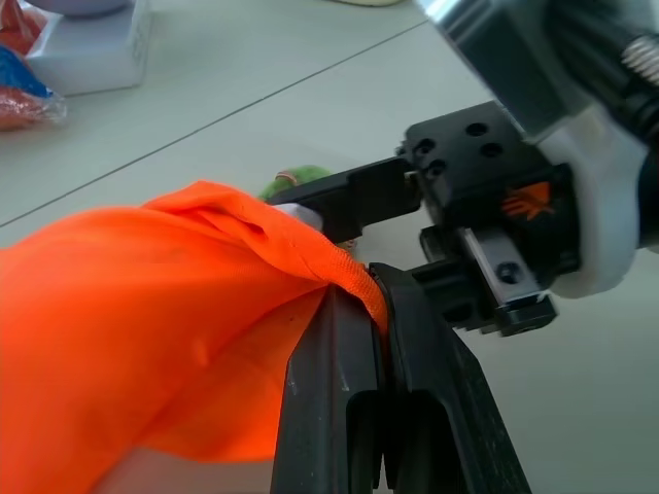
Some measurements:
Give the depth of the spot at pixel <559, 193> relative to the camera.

approx. 4.2 inches

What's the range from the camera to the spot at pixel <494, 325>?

approx. 4.6 inches

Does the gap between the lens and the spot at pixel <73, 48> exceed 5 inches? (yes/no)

yes

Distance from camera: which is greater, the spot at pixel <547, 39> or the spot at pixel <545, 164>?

the spot at pixel <545, 164>

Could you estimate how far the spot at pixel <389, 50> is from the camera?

approx. 14.6 inches

